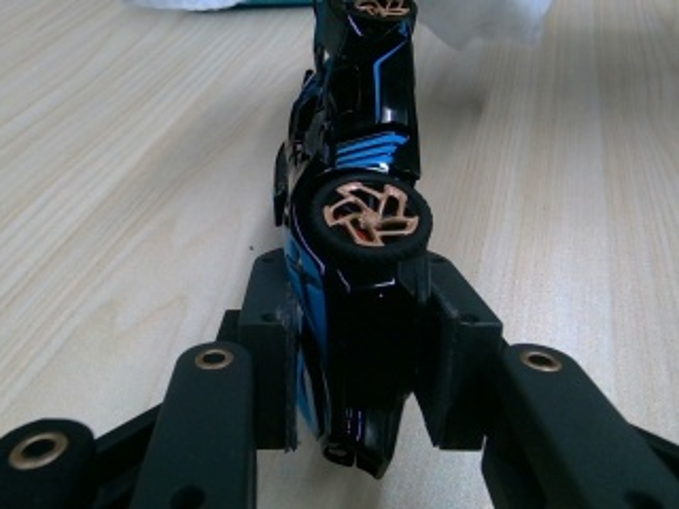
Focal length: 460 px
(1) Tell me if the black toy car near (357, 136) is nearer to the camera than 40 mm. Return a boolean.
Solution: False
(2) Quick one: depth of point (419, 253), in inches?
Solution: 2.7 in.
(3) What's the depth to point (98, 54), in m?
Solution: 0.250 m.
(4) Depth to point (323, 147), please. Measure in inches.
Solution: 3.2 in.
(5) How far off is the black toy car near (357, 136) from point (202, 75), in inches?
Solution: 7.3 in.
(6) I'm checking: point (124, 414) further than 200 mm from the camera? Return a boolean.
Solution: False
